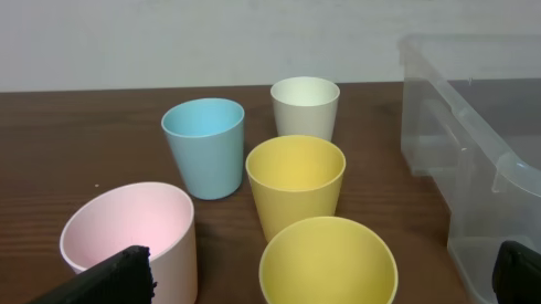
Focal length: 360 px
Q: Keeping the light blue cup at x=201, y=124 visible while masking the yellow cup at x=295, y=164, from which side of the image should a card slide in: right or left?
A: Right.
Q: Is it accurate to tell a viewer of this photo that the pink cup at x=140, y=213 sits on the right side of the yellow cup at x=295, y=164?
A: No.
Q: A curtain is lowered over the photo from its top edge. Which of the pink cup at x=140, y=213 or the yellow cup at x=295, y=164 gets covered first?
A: The yellow cup.
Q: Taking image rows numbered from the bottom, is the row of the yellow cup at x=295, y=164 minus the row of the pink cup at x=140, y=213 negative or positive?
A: Positive.
